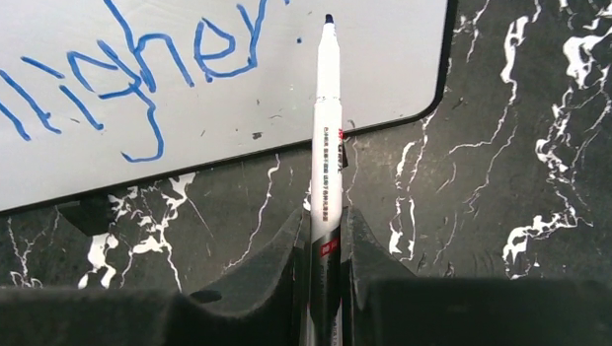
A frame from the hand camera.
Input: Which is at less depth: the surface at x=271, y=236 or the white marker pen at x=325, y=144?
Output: white marker pen at x=325, y=144
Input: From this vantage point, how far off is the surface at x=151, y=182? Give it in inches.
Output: 11.8
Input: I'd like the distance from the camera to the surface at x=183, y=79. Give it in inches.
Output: 8.5
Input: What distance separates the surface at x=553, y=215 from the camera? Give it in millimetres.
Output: 301
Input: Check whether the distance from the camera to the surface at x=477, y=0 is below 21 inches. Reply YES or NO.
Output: YES
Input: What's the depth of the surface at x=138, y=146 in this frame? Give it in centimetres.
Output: 24.9
